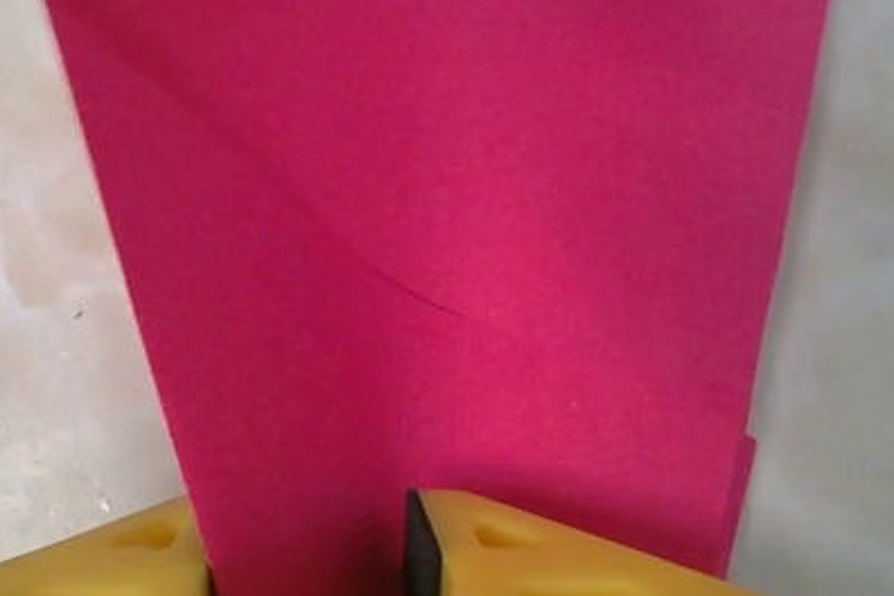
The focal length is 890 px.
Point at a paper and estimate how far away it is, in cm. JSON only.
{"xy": [506, 145], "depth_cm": 11.0}
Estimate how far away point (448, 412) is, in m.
0.103
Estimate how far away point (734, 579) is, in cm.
9.3
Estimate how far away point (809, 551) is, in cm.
9.3
